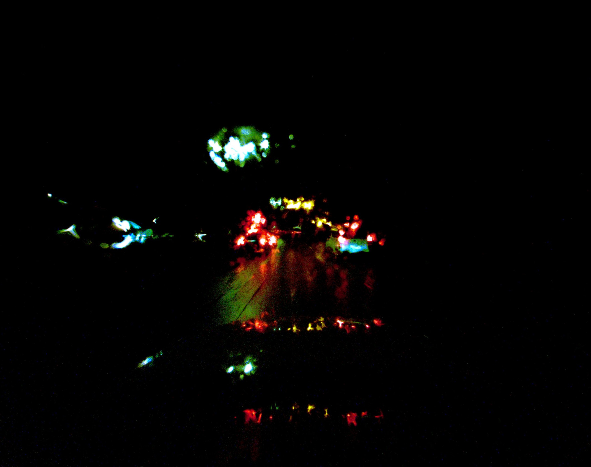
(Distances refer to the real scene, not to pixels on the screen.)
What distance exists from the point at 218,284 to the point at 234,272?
5.57 feet

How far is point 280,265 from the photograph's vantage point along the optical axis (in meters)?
10.3

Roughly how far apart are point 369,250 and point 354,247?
2.50ft

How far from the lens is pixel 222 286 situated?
636cm

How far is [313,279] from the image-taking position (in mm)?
7168

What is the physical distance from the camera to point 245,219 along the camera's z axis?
29.5 meters

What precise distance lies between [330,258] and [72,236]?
219ft

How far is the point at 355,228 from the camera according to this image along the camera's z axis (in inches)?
437

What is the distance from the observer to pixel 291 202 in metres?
39.2

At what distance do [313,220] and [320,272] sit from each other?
6371 centimetres

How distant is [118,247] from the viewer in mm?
19971

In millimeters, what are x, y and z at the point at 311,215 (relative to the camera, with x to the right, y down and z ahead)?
(3831, -5127, 70266)

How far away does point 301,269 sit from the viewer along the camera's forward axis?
8.88 metres

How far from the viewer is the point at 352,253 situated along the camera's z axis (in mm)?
10943

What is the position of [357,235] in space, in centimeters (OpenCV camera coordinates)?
(290, 16, 1108)

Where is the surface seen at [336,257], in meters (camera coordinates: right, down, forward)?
(1.87, 1.26, 11.07)

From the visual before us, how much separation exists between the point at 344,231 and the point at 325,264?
6.24 feet
